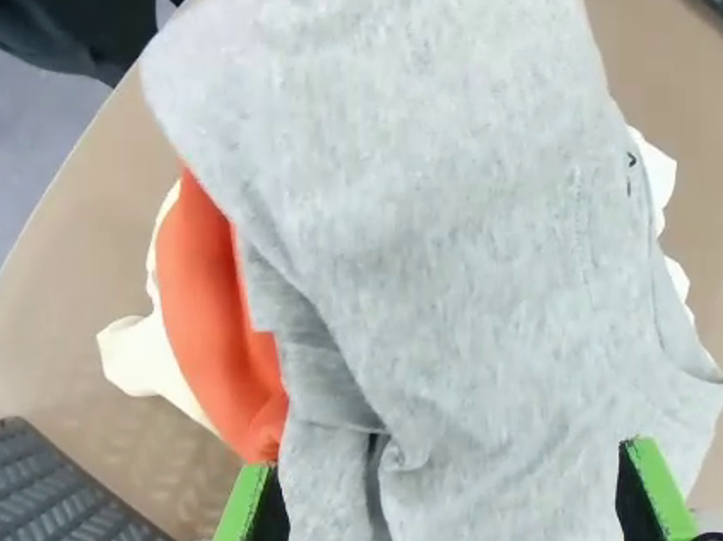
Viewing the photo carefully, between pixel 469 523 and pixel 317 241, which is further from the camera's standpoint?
pixel 469 523

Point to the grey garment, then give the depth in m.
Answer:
(426, 209), 0.156 m

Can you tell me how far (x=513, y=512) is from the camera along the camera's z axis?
0.181 m

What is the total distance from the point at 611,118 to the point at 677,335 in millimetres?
90

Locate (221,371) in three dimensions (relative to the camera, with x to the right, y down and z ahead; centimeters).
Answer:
(-5.2, 3.7, 22.1)

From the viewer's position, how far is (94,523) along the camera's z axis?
0.299 metres

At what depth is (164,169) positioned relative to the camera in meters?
0.338

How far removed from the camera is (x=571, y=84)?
0.545 feet

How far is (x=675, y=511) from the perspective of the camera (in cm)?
10.0

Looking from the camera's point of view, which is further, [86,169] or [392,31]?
[86,169]

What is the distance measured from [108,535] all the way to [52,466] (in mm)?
56

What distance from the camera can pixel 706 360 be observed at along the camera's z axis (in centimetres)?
22.2

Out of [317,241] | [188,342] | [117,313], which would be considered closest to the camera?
[317,241]

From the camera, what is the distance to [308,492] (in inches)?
6.95

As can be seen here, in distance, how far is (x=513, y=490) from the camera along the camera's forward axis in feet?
0.584

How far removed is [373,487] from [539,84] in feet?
0.417

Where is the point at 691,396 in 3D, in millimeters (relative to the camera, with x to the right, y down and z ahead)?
(121, 47, 202)
